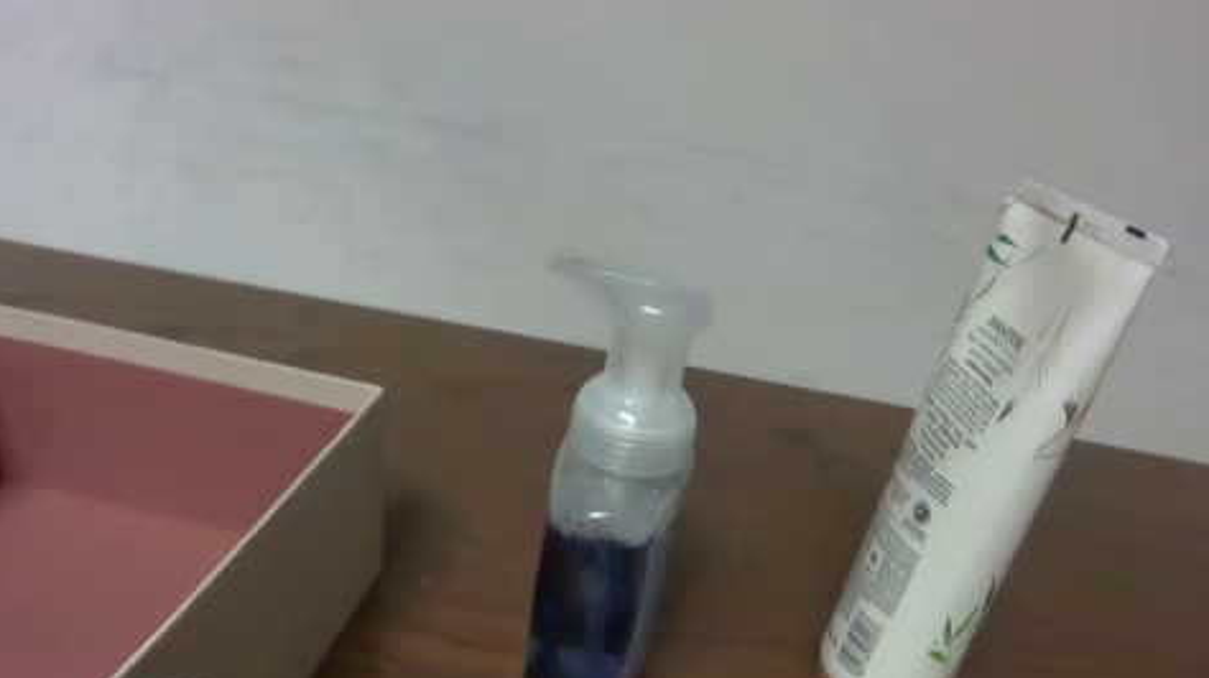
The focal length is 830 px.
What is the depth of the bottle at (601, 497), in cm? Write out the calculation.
True size: about 4.2 cm
Edges: (550, 494), (680, 502)
Apparent size = sqrt((680 - 550)^2 + (502 - 494)^2) = 130 px
Depth = focal length * true size / apparent size = 830 * 4.2 / 130 = 26.8 cm
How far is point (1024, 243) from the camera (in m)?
0.255
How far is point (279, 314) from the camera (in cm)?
59.0
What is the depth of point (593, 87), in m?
0.524
